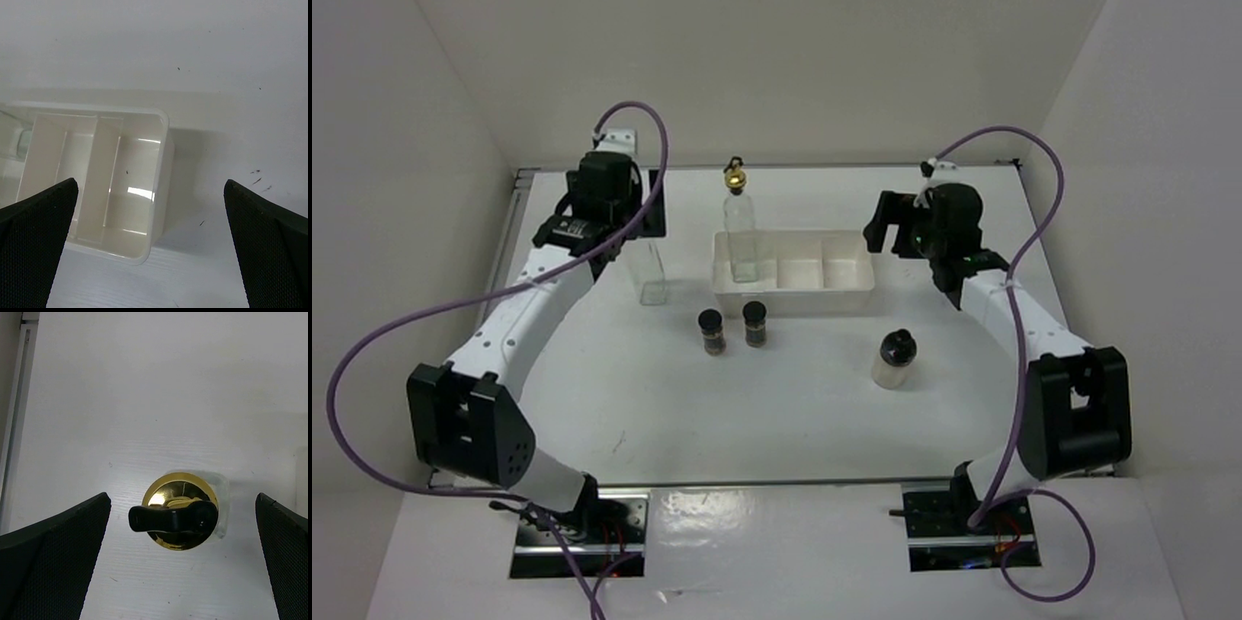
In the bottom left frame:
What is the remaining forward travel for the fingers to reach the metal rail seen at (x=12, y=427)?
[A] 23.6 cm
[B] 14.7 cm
A
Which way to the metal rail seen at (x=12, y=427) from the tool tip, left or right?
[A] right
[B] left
B
